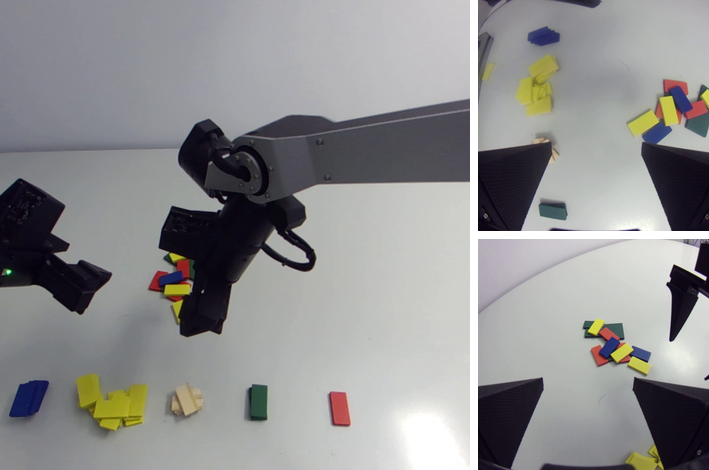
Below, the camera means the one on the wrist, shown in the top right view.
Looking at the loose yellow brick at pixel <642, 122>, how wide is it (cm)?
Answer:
2.3
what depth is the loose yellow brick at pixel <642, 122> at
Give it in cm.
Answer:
19.7
